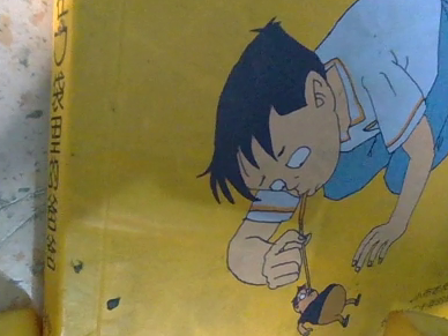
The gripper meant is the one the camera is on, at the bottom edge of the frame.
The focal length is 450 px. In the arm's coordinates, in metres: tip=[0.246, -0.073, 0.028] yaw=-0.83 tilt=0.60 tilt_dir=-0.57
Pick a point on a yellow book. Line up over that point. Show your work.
Yellow book: at (308, 86)
Spot straight below the gripper: (195, 319)
Gap right in the picture ≈ 0.028 m
Gap up in the picture ≈ 0.049 m
Picture right, in the arm's axes = (cos(yaw), sin(yaw)) = (cos(-0.83), sin(-0.83)) = (0.675, -0.738)
Picture up, in the arm's axes = (-sin(yaw), cos(yaw)) = (0.738, 0.675)
Move = gap right × picture right + gap up × picture up = 0.028 × (0.675, -0.738) + 0.049 × (0.738, 0.675) = (0.055, 0.012) m
Target = tip + move = (0.246, -0.073) + (0.055, 0.012) = (0.301, -0.061) m
Length of the move = √(0.055² + 0.012²) = 0.056 m
Lined up before moving (within 0.02 m)? 0.056 ≥ 0.02, so no
